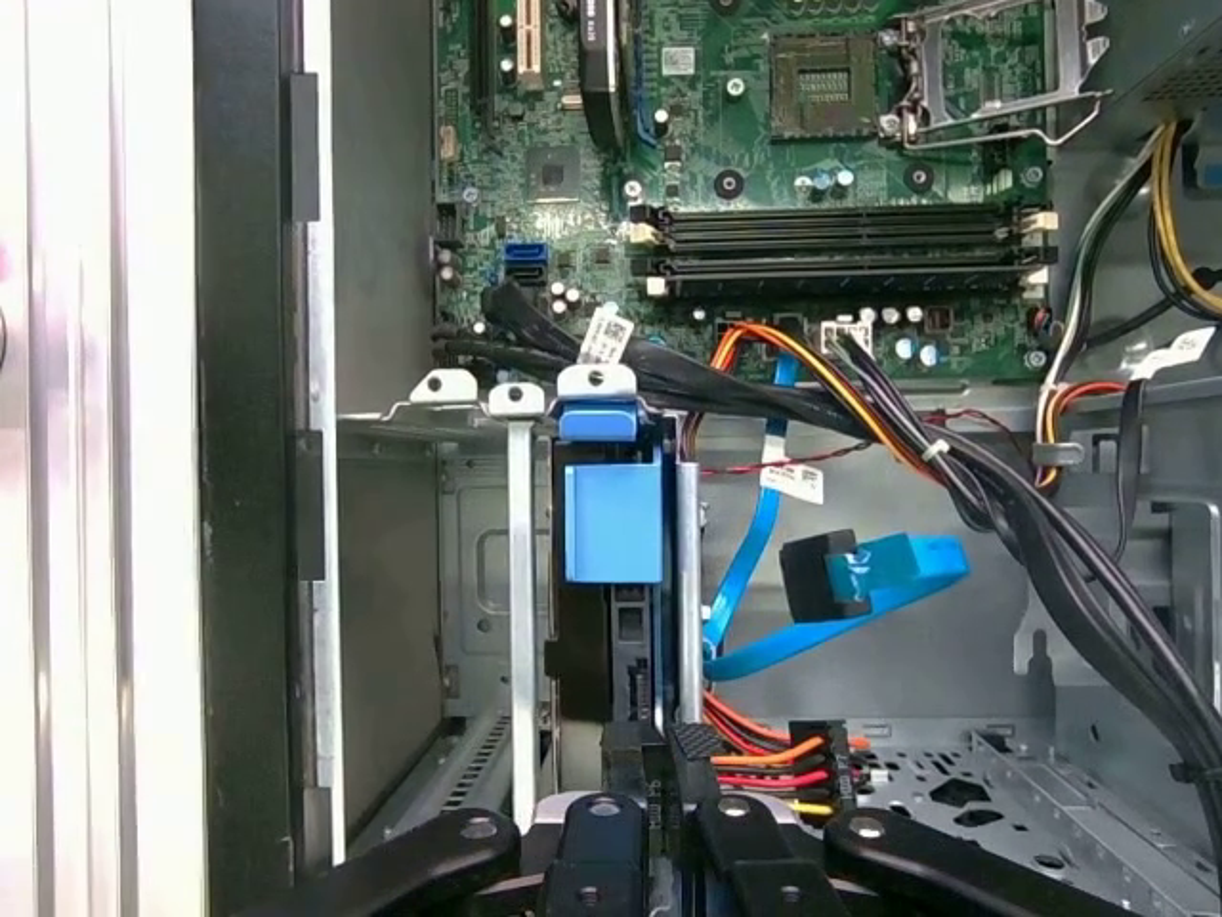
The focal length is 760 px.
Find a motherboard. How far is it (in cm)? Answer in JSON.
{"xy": [694, 163], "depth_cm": 30.4}
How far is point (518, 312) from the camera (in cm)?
25.3
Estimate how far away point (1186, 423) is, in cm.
21.7
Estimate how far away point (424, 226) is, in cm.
29.1
